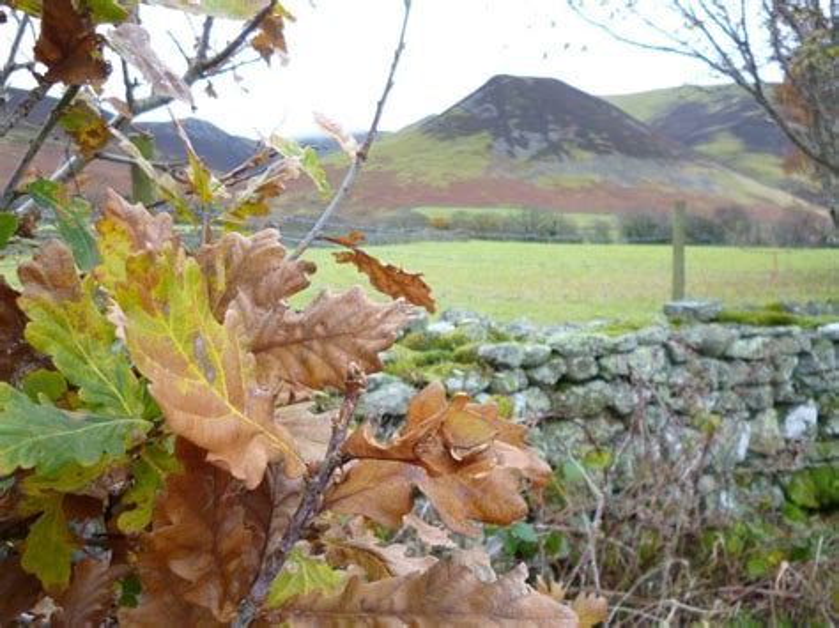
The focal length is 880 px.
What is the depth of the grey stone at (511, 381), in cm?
344.1
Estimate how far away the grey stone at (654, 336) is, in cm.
417.6
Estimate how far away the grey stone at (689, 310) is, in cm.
498.0
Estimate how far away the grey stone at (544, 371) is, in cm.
366.4
